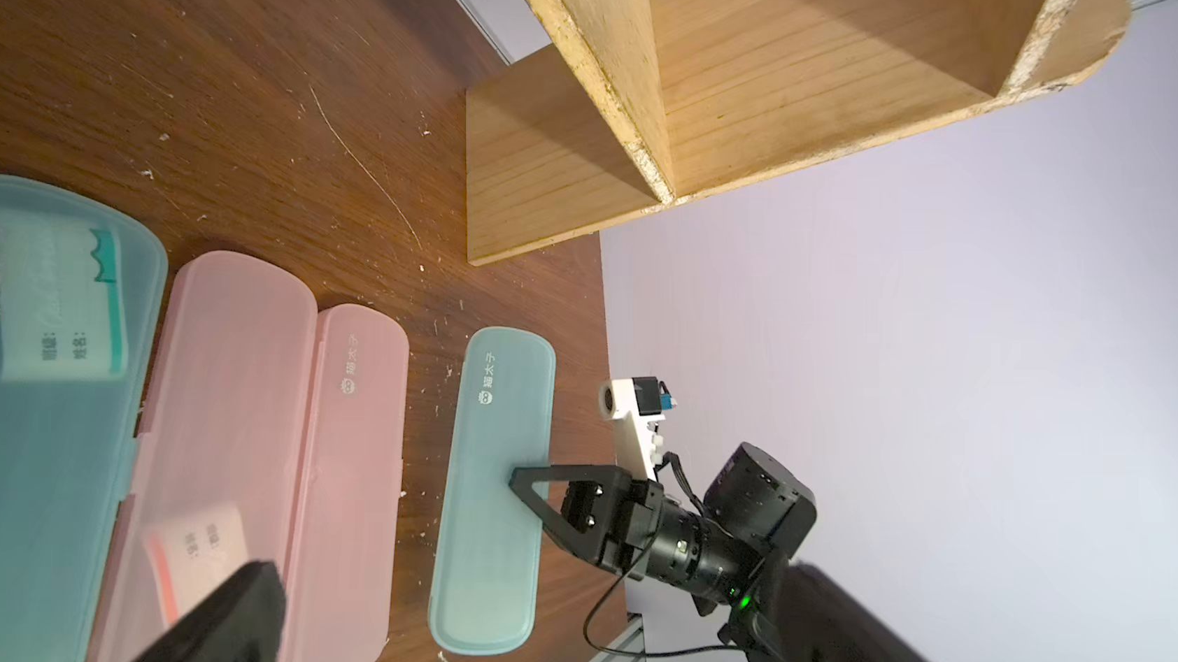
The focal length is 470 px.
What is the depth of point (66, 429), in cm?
19.4
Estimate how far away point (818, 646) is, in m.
0.077
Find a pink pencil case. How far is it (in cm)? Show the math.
Position in the image: (271, 429)
Edges: (135, 464), (395, 519)
Apparent span = √((395 - 135)² + (519 - 464)²) = 266 px
True span ≈ 15.9 cm
Depth = focal length × true span / apparent span = 470 × 15.9 / 266 = 28.1 cm
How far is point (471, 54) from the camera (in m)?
0.577
